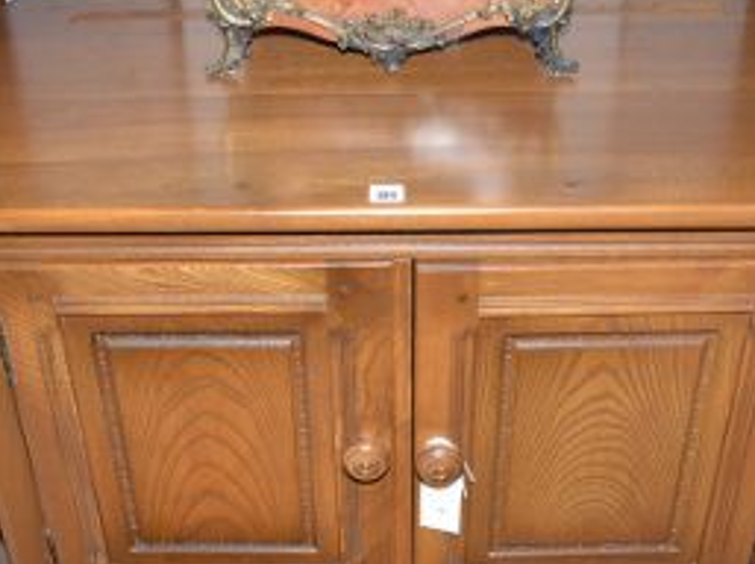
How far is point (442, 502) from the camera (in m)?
1.40
